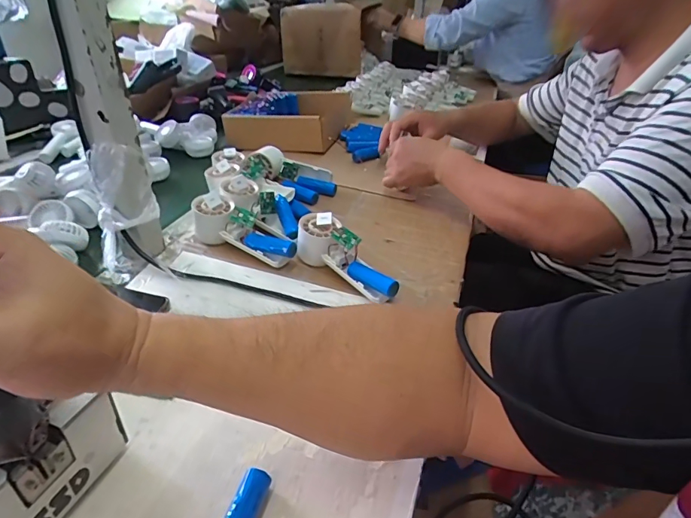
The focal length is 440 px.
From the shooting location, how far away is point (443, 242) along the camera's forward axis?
0.658m

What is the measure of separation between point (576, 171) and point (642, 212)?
0.993 feet

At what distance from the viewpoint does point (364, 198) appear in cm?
77.4

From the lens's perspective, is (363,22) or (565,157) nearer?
(565,157)

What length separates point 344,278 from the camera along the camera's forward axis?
55.4 centimetres

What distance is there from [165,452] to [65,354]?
0.196 metres

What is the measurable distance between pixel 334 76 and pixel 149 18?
0.702m

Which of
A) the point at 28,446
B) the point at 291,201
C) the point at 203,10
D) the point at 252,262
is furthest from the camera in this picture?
the point at 203,10

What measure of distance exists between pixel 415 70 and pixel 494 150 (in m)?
0.667

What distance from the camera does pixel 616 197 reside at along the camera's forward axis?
527 millimetres

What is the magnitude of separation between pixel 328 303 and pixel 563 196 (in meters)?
0.320

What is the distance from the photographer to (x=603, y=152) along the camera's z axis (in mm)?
705

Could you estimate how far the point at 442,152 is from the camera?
68.9 centimetres

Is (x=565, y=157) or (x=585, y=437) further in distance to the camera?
(x=565, y=157)

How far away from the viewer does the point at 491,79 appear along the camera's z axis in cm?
146.6

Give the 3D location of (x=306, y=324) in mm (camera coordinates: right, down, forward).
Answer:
(-25, 43, 286)

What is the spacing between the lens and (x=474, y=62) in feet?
4.999

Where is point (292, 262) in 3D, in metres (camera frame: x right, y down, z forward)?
(-0.072, 0.005, 0.588)

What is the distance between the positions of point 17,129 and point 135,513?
947mm

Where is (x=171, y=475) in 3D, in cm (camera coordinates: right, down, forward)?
(-14.0, 17.4, 35.0)

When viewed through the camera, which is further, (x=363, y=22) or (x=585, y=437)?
(x=363, y=22)

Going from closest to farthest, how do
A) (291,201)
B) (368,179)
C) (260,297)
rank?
(260,297) → (291,201) → (368,179)

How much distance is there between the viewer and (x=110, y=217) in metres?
0.535
